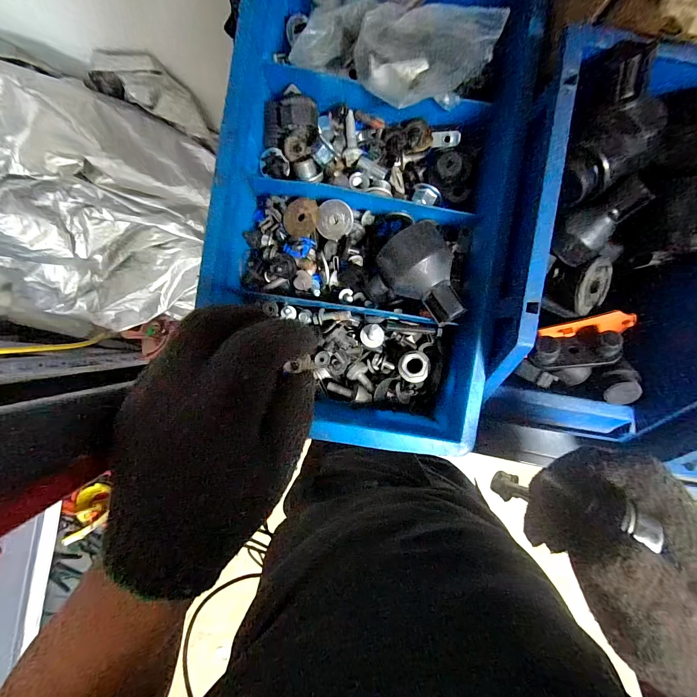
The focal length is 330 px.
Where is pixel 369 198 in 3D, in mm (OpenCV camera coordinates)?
(16, -118, 257)

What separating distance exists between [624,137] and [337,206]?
0.608ft

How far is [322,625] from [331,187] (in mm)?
398

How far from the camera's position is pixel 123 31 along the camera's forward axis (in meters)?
0.730

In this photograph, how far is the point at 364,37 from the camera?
0.214m

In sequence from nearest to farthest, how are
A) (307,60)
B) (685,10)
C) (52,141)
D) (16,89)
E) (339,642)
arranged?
(685,10) < (307,60) < (339,642) < (16,89) < (52,141)

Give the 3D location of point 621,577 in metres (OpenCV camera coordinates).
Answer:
(0.125, 0.105, 0.149)

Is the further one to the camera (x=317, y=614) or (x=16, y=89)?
(x=16, y=89)

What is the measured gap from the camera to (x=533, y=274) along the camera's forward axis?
0.194m

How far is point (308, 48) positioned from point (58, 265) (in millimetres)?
903

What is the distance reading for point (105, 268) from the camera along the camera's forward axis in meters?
0.935

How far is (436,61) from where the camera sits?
0.676ft

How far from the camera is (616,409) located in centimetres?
25.7

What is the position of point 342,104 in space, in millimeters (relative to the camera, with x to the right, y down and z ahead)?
(-5, -197, 264)

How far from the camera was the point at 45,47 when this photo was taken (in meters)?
0.680

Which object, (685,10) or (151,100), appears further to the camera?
(151,100)

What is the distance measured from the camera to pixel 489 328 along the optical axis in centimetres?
22.5

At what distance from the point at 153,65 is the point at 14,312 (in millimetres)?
897

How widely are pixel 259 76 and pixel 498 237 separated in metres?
0.212

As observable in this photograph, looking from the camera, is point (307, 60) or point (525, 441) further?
point (525, 441)

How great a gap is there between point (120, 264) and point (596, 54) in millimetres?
1063

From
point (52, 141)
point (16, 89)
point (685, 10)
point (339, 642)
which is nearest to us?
point (685, 10)

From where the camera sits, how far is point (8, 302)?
995 mm
